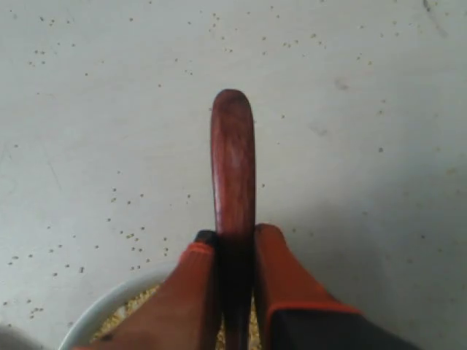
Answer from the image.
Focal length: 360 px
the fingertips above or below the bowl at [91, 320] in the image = above
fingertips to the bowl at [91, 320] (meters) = 0.072
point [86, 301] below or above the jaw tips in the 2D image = below
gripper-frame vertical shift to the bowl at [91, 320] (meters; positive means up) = -0.039
